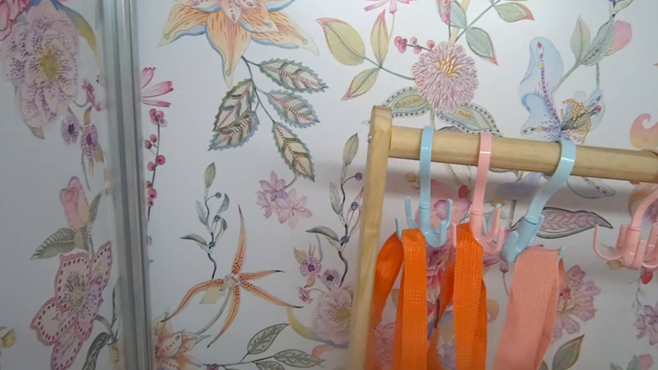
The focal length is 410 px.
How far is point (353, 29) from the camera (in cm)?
58.3
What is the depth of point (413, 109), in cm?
61.4
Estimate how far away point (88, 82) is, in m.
0.54
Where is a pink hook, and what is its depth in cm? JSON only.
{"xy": [487, 240], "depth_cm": 39.2}
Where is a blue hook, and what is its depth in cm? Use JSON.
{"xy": [426, 137], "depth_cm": 36.5}
